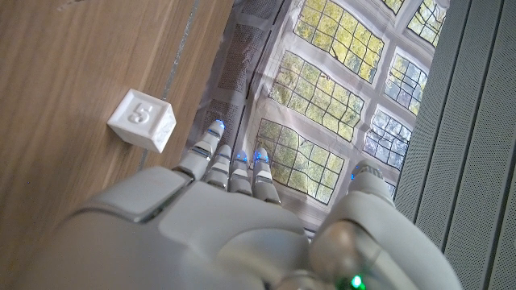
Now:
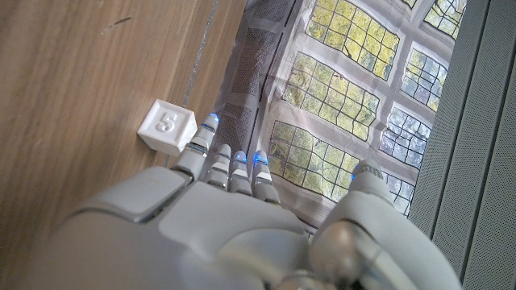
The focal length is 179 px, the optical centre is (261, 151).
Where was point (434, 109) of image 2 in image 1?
[415, 113]
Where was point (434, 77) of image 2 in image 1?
[416, 82]
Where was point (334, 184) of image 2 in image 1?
[319, 183]
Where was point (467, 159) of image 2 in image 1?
[445, 161]
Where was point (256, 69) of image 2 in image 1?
[244, 66]
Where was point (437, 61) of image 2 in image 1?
[418, 67]
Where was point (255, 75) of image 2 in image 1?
[242, 71]
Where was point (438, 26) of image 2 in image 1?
[420, 33]
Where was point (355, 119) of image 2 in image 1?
[340, 120]
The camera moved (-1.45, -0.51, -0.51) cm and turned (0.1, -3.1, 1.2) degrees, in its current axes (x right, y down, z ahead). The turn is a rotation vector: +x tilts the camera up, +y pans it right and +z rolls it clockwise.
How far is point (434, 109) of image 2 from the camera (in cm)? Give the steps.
In image 1: (415, 113)
Lens distortion: small
Without the rotation = (415, 113) rotated by (-0.1, 3.1, -1.2) degrees = (432, 108)
Disparity in x = 432 - 434 = -2 px, too small to triangulate
Depth ≈ 70.0 cm
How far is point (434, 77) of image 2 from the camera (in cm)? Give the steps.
In image 1: (416, 82)
Lens distortion: small, but non-square pixels can throw off triangulation
Depth ≈ 69.6 cm
